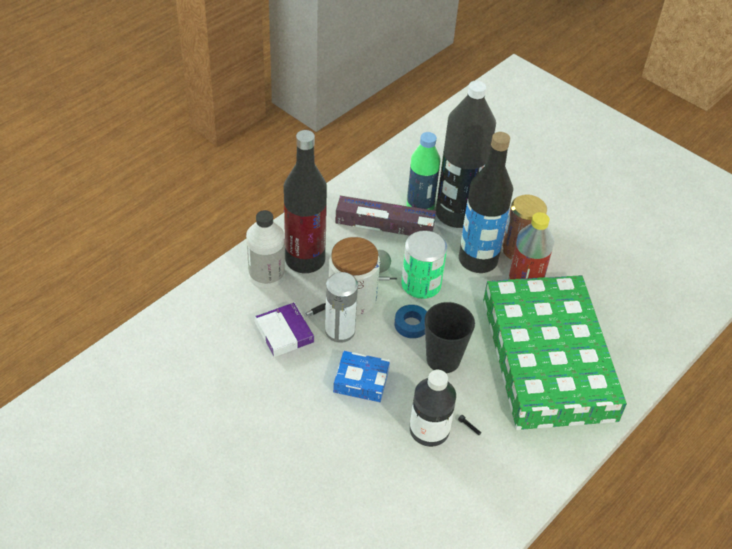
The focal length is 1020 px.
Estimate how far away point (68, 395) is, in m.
1.684
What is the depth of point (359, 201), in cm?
196.4
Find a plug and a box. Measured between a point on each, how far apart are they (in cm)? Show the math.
Plug: pixel (316, 309), depth ≈ 181.6 cm
Box: pixel (361, 376), depth ≈ 170.3 cm
Difference across the image ≈ 13.4 cm
Depth difference = 181.6 - 170.3 = 11.3 cm
Straight-line distance = √(difference across the image² + depth difference²) = √(13.4² + 11.3²) = 17.5 cm
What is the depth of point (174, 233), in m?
3.037
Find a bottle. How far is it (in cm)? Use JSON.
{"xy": [464, 154], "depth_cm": 184.1}
